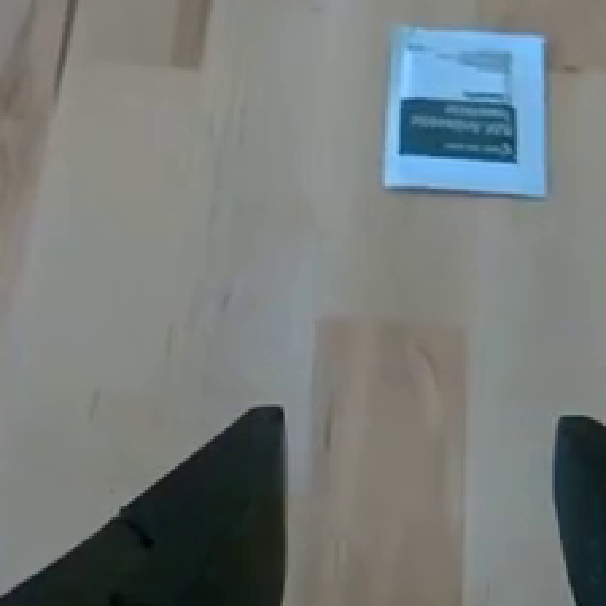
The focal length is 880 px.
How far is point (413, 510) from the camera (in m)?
0.233
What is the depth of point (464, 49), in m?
0.281
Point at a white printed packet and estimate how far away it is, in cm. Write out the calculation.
Pixel: (467, 79)
Edges: (389, 107), (545, 116)
Size in the image = √((545 − 389)² + (116 − 107)²) = 156 px
Real size ≈ 4.9 cm
Depth = focal length × real size / size in the image = 880 × 4.9 / 156 = 27.6 cm
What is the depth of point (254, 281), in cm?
25.3
